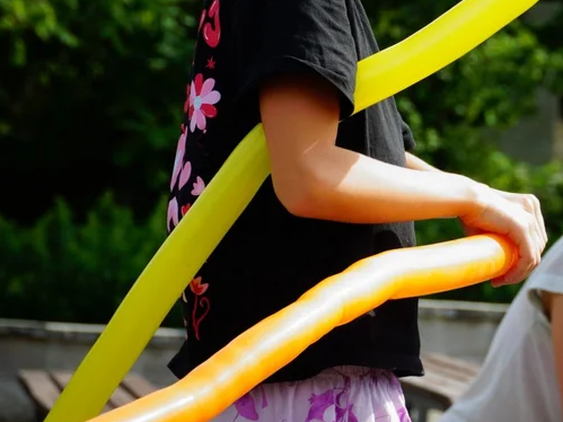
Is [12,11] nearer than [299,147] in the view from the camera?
No

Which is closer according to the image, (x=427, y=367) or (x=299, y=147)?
(x=299, y=147)

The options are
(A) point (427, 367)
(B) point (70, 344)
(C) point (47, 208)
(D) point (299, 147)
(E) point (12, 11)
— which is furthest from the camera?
(C) point (47, 208)

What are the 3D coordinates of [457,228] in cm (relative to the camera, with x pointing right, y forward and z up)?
(121, 975, -12)

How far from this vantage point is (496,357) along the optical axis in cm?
363

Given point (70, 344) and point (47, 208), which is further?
point (47, 208)

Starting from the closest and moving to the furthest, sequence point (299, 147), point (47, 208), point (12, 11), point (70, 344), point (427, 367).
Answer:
point (299, 147)
point (427, 367)
point (70, 344)
point (12, 11)
point (47, 208)

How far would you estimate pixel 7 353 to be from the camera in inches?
315

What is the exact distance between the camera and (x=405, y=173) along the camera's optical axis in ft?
5.89

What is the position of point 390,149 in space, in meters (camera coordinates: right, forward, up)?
(0.15, 1.95, 0.08)

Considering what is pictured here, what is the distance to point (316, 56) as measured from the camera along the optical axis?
1.69 m

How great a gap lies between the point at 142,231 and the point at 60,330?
4.36ft

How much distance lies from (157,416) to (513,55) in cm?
989

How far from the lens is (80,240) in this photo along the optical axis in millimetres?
8992

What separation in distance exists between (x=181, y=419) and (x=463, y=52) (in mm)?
689

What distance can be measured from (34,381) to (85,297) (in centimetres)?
214

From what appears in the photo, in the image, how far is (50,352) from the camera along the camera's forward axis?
796 centimetres

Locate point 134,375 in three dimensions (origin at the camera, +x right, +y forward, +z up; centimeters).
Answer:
(-69, 692, -78)

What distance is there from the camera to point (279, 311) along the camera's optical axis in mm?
1684

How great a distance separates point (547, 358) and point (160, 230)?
243 inches

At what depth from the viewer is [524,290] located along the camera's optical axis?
11.7ft

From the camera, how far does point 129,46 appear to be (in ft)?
33.3

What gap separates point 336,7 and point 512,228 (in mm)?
376
